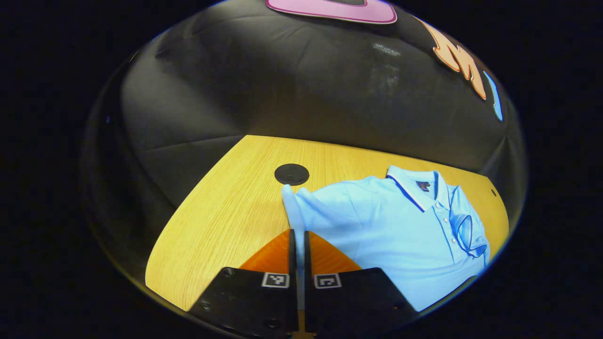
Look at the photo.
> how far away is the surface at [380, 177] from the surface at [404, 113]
17.1 centimetres.
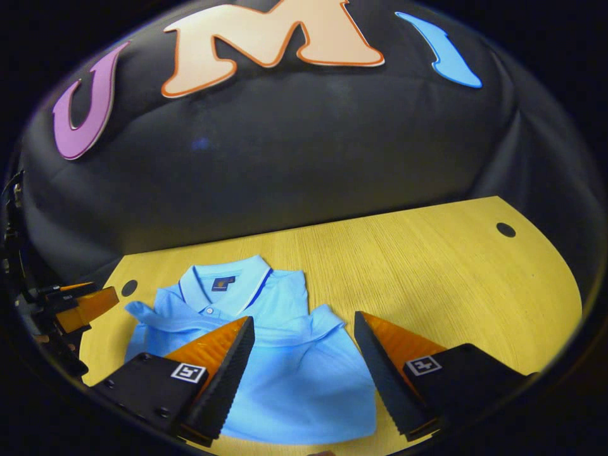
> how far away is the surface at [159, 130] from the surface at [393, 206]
47.8 centimetres.
